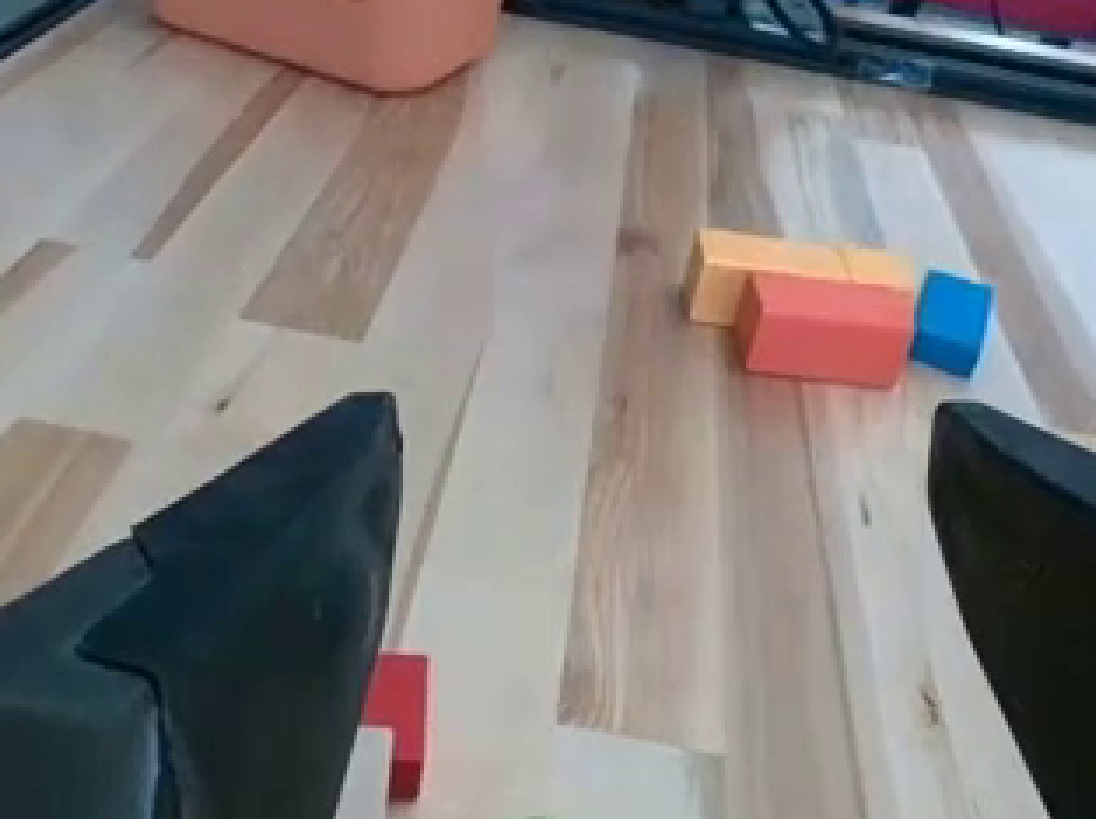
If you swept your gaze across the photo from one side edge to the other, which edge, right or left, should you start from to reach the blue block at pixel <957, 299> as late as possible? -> left
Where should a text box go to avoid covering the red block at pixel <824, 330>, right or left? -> left
